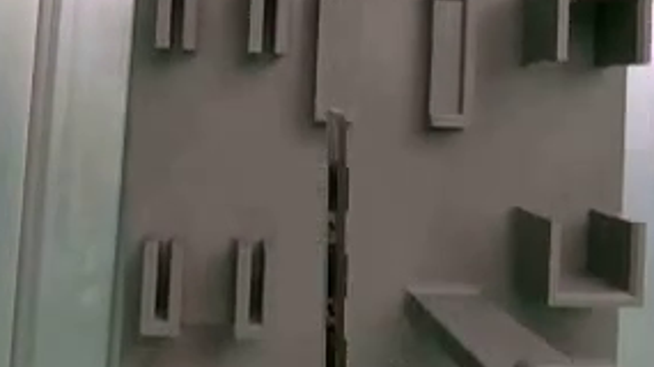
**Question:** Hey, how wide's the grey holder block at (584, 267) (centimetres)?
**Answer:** 4.9 cm

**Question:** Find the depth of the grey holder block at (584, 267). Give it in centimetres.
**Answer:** 37.6 cm

